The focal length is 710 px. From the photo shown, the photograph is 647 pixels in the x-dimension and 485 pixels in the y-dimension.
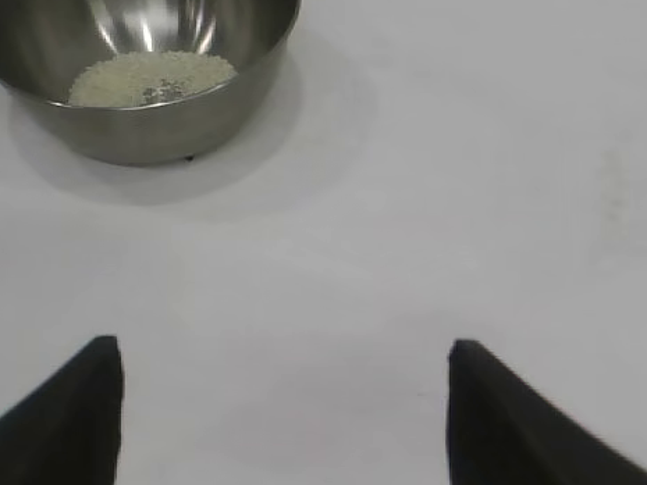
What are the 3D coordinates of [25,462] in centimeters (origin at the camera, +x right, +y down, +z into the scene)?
(-3.4, 2.5, 8.1)

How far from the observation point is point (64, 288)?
0.411m

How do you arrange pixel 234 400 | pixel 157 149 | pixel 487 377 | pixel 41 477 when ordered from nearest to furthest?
pixel 41 477 < pixel 487 377 < pixel 234 400 < pixel 157 149

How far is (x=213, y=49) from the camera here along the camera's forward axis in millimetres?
541

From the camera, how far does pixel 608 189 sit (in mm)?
460

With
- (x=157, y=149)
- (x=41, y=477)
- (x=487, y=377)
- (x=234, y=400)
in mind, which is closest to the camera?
(x=41, y=477)

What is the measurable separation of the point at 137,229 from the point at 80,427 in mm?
353

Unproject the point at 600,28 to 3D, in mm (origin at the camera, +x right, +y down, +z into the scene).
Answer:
(217, -169, 569)

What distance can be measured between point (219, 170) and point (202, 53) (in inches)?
4.90

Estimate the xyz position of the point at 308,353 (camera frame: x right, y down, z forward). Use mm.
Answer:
(-8, 59, 385)

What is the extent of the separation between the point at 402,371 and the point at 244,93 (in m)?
0.191

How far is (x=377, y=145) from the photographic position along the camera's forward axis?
486 millimetres

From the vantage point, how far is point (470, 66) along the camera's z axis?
1.772ft

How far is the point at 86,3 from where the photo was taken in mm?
527

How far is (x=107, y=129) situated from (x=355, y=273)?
0.556 ft

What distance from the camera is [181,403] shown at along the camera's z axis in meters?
0.367

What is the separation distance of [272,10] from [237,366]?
0.258 meters

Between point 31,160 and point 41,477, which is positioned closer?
point 41,477

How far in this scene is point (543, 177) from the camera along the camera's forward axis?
46.7 centimetres

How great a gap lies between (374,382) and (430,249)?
0.095m

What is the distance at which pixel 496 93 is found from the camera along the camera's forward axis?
0.519 m

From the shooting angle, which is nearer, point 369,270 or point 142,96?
point 369,270
